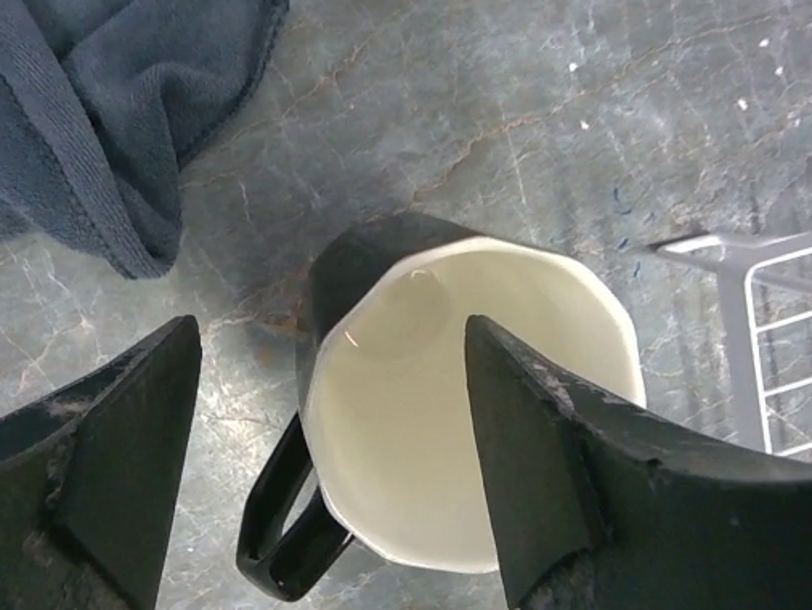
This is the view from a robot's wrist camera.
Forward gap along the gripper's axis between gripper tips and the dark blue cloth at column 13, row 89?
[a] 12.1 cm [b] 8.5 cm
b
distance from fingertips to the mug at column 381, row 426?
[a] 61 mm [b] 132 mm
a
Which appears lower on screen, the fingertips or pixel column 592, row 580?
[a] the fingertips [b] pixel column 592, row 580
b
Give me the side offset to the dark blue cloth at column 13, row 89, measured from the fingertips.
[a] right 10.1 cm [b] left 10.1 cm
b
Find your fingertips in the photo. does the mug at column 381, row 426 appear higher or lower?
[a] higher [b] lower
b
